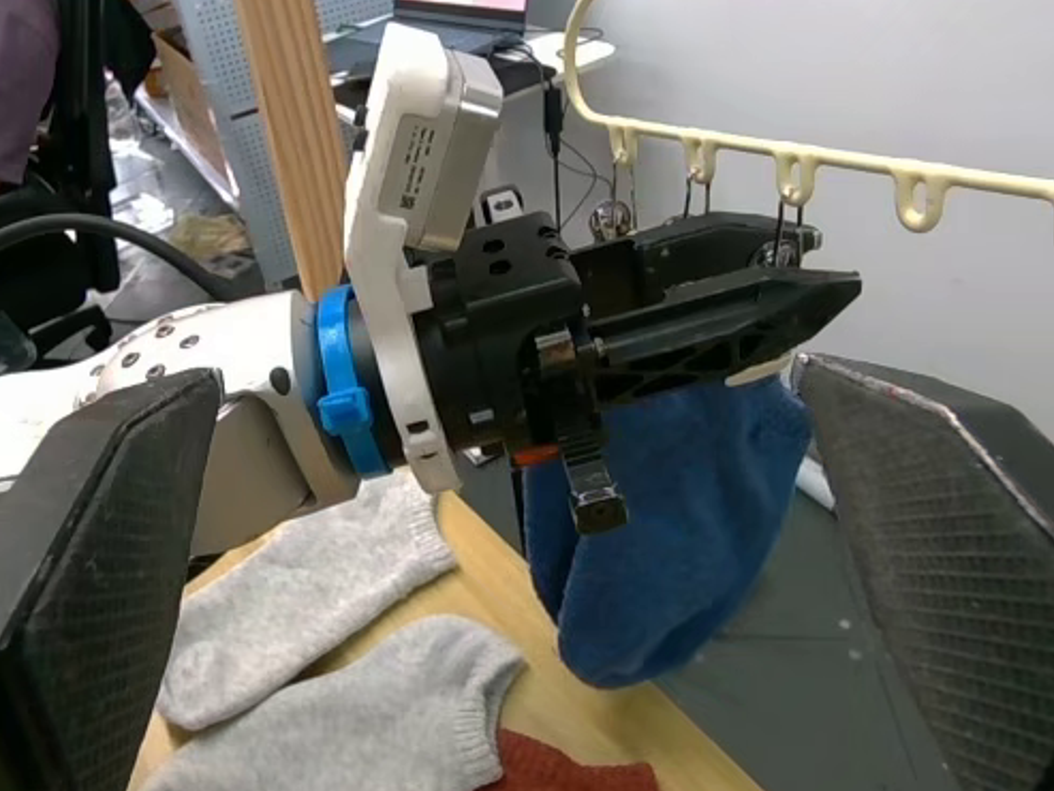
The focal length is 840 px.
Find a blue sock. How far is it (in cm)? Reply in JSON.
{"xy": [706, 456], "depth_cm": 31.0}
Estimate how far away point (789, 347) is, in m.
0.220
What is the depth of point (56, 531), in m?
0.066
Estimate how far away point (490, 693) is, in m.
0.388
